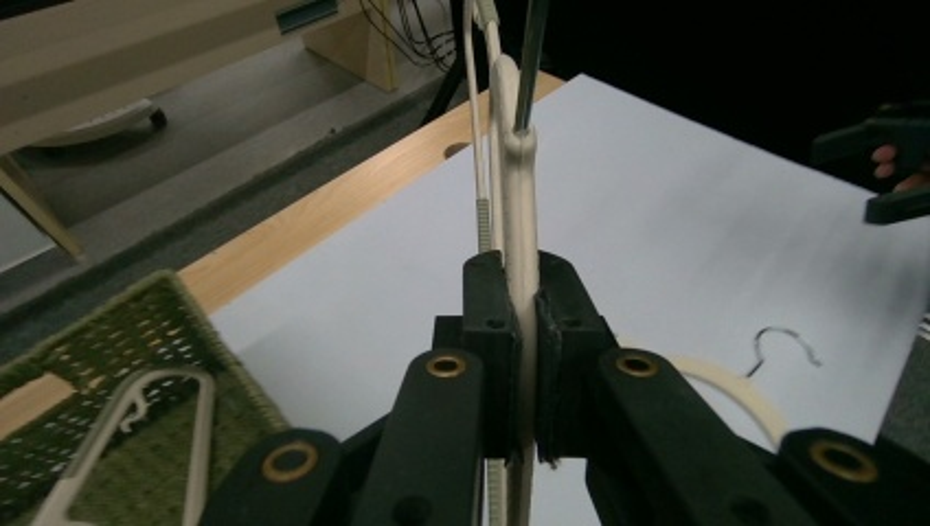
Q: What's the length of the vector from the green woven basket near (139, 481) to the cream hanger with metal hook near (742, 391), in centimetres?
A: 48.0
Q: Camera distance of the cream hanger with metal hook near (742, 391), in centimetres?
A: 39.7
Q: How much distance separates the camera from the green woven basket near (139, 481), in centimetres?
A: 35.1
